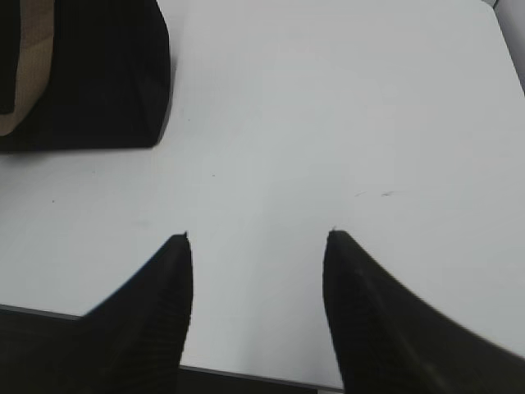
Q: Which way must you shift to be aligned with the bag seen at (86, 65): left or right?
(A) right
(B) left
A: B
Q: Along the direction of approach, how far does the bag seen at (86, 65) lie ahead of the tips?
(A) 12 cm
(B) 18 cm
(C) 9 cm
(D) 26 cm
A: D
